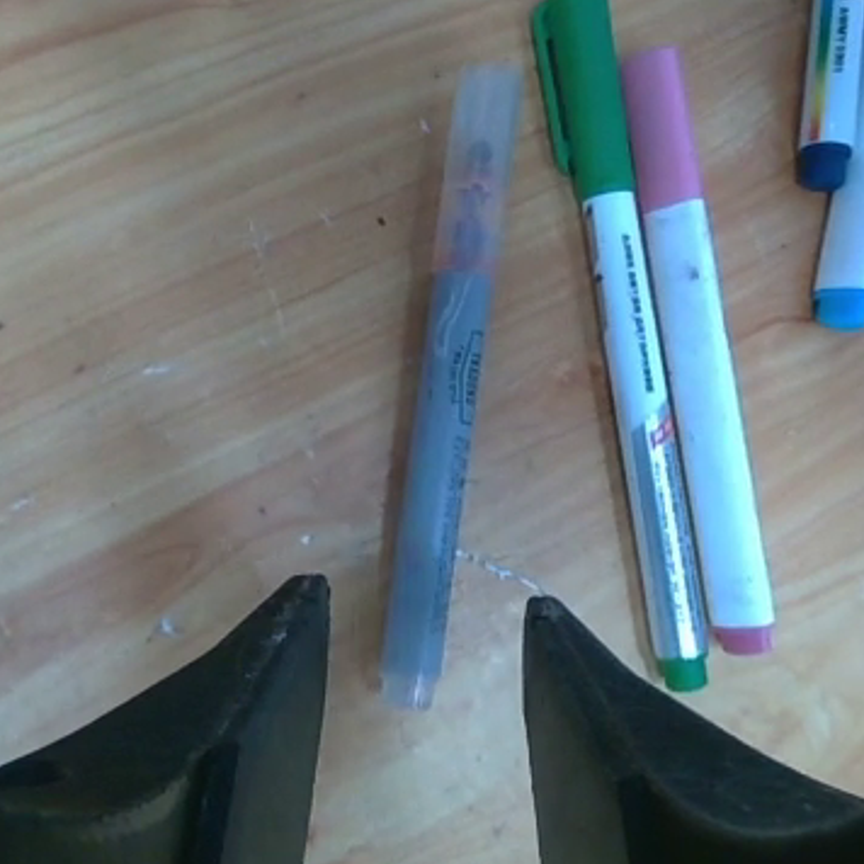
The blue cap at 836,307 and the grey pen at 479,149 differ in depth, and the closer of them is the grey pen.
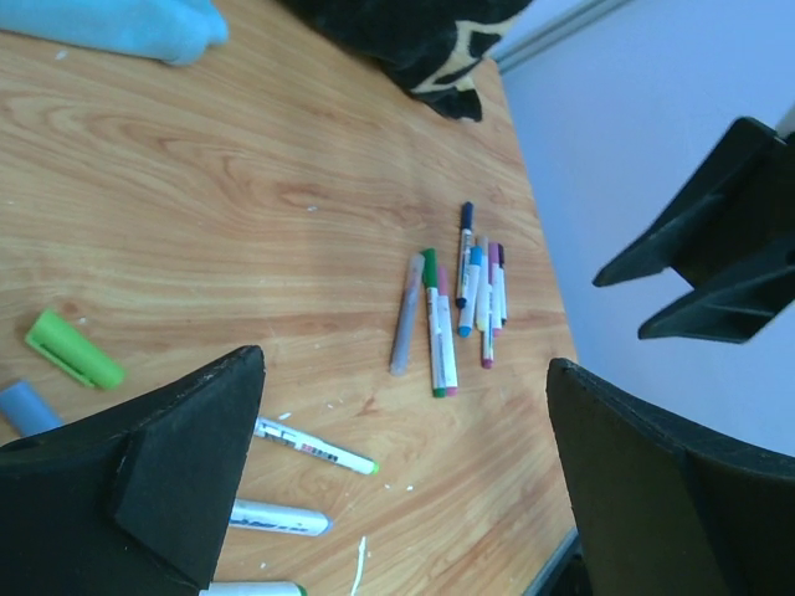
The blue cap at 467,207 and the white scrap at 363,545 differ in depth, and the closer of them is the white scrap.
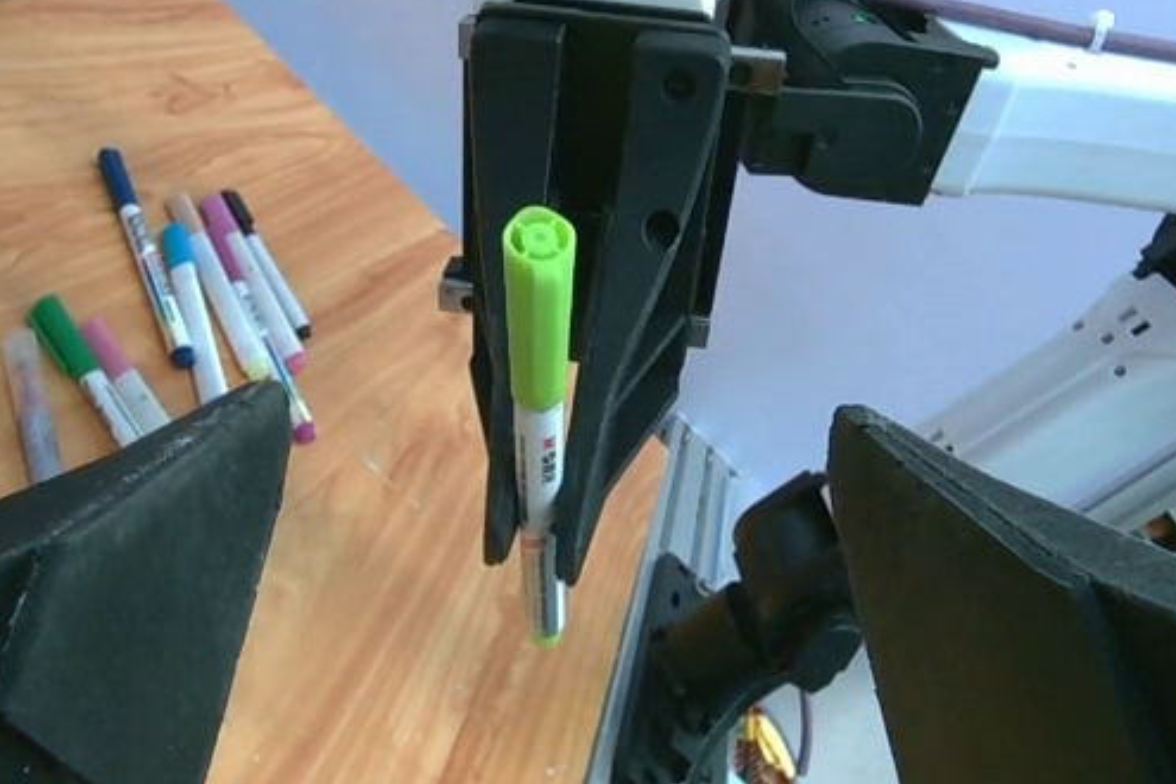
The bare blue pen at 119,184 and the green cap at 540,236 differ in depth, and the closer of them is the green cap.
